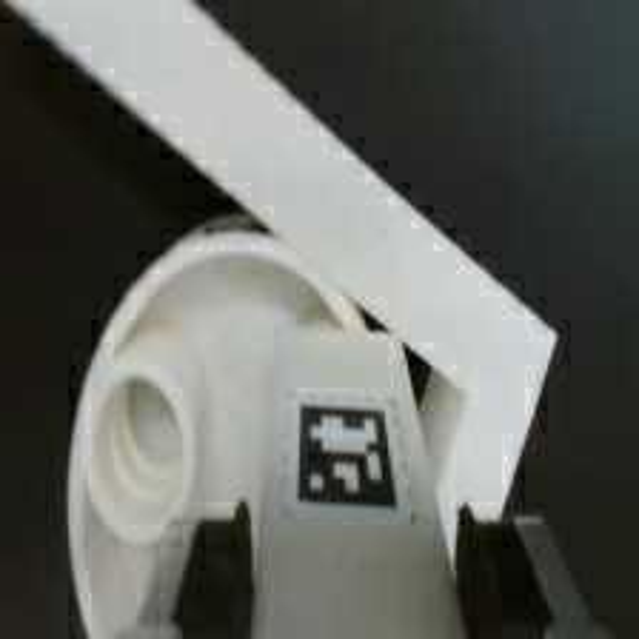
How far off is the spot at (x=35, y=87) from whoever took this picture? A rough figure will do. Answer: 0.15 metres
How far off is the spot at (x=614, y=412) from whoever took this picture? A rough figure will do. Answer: 0.17 metres
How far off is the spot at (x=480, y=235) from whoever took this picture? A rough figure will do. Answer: 0.16 metres
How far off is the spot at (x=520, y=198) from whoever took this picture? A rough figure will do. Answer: 0.16 metres
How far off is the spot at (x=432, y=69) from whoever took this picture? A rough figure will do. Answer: 0.15 metres
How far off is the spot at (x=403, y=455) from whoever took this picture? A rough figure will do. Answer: 0.08 metres
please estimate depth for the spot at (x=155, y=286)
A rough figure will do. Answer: 0.13 metres
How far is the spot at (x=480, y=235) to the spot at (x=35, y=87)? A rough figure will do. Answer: 0.15 metres
